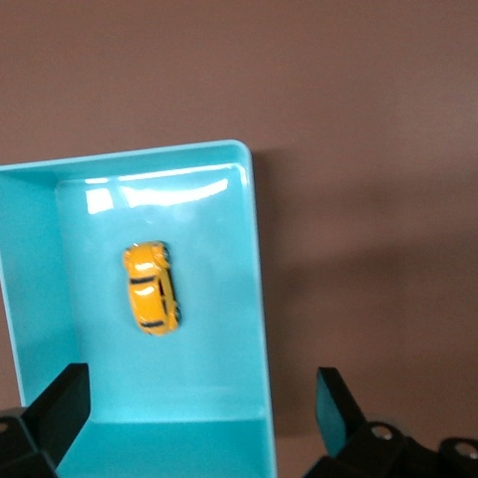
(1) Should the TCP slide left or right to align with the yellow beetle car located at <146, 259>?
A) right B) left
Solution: B
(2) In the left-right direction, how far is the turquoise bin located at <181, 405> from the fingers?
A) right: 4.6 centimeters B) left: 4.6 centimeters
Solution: B
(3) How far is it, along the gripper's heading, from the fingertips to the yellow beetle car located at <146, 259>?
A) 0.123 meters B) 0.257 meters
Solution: B
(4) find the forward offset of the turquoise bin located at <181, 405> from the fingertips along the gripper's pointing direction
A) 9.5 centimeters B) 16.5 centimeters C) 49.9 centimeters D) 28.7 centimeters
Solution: D
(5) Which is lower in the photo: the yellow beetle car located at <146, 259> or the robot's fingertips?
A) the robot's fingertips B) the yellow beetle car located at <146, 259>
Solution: A
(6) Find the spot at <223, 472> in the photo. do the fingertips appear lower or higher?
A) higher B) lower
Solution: A
